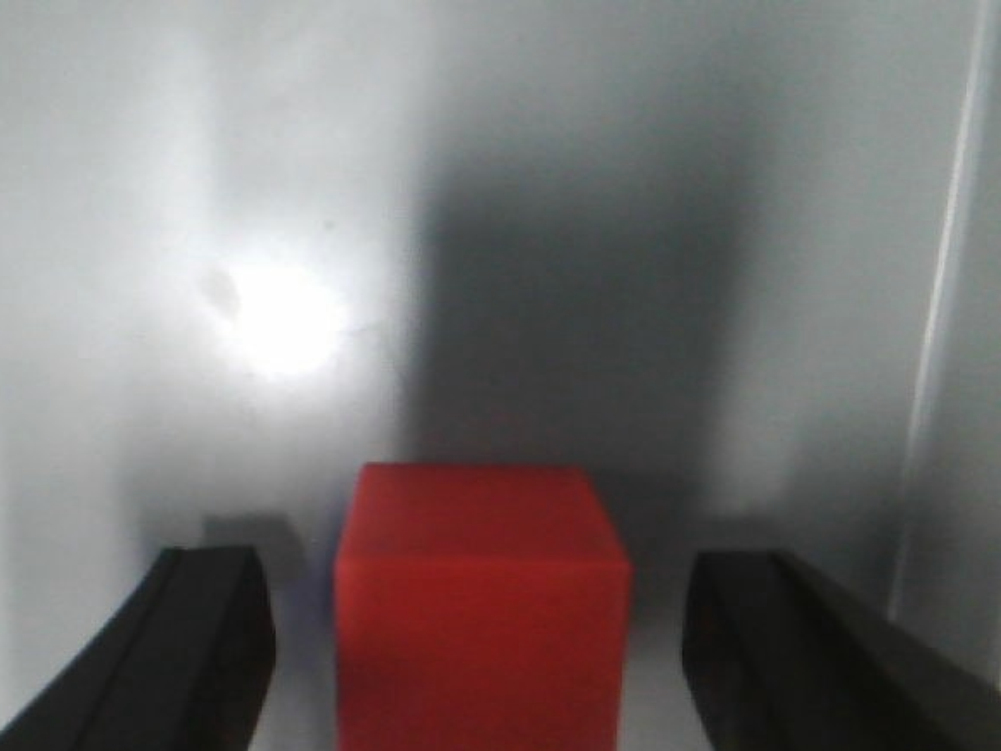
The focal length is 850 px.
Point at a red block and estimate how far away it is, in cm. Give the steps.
Pixel: (484, 576)
Edges: (338, 639), (624, 639)
Size in pixels = 624 - 338 = 286 px
Actual size: about 3.5 cm
Distance = focal length * actual size / size in pixels = 850 * 3.5 / 286 = 10.4 cm
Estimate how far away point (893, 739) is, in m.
0.079
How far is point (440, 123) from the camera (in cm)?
12.7
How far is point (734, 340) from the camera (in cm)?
13.4
